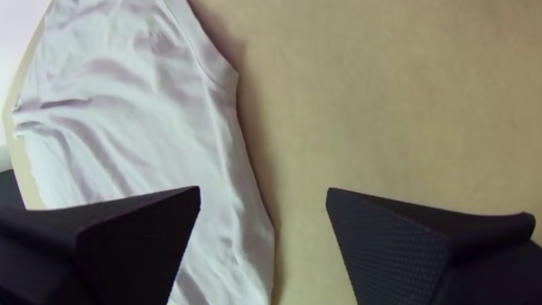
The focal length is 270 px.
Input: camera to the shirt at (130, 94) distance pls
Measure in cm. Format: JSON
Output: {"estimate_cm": 28.3}
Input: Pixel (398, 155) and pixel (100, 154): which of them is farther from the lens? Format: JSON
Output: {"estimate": "pixel (100, 154)"}
